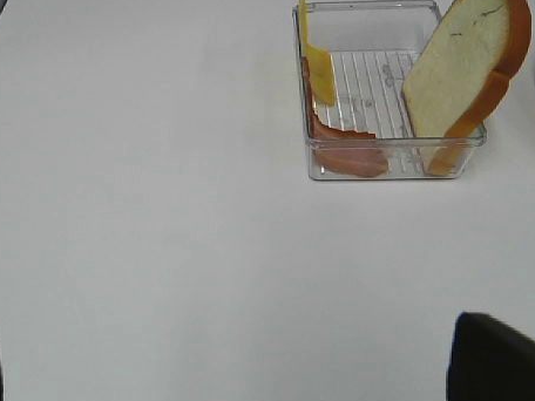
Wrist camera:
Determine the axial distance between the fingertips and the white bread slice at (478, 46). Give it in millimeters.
328 mm
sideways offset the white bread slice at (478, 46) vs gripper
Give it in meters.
right by 0.187 m
